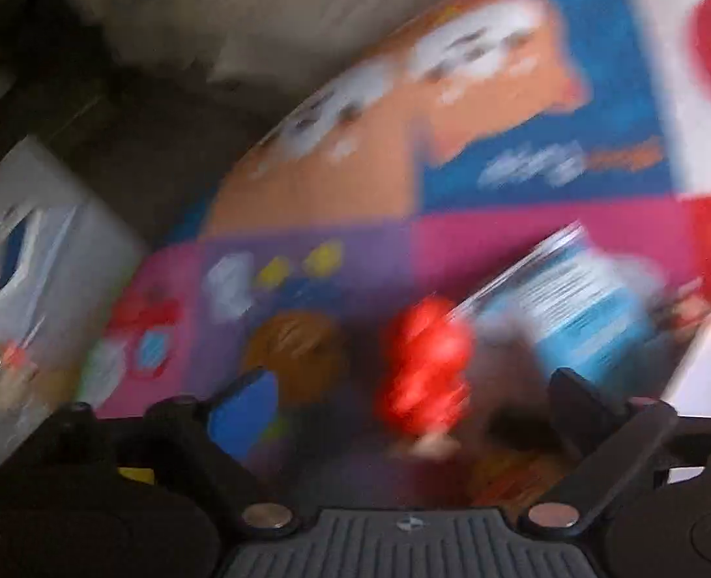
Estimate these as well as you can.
Question: Distance of the spot at (164, 323) from camera < 0.3 meters? Yes or no?
Answer: No

Question: What is the distance between the camera and the spot at (331, 391)? I need it in metres. Digits only.
Answer: 0.326

Question: please estimate depth for the spot at (409, 105)
I need it in metres. Digits only.
Answer: 0.356

Question: Less than 0.3 meters between the lens and the spot at (288, 275)? Yes or no?
Answer: No

Question: does the spot at (182, 452) exceed 0.1 meters in distance from the camera
Yes or no?
Answer: No

